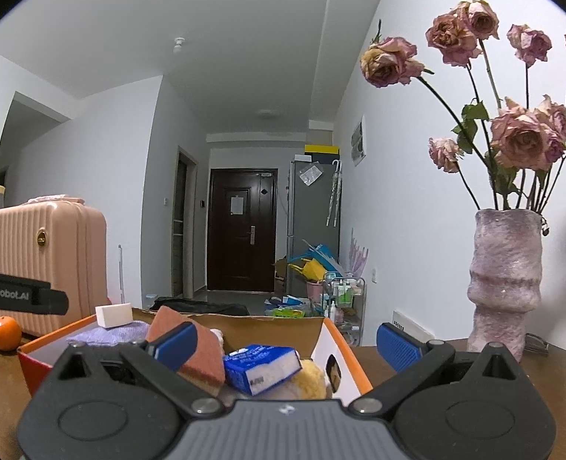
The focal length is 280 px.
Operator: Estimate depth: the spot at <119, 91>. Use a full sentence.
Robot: In camera coordinates, the spot at <119, 91> has a depth of 100.3 inches.
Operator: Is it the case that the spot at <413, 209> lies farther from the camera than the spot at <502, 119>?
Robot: Yes.
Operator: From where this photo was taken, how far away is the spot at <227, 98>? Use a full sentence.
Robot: From the lens, the spot at <227, 98> is about 129.8 inches away.
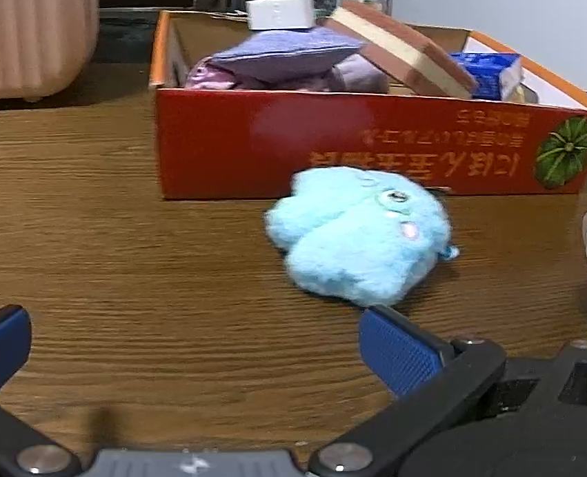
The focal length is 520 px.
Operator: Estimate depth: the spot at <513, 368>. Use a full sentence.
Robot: In camera coordinates, the spot at <513, 368> has a depth of 3.9 inches.
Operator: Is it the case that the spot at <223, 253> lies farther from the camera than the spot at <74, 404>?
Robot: Yes.
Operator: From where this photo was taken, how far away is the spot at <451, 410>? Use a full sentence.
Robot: From the lens, the spot at <451, 410> is about 3.1 inches away.
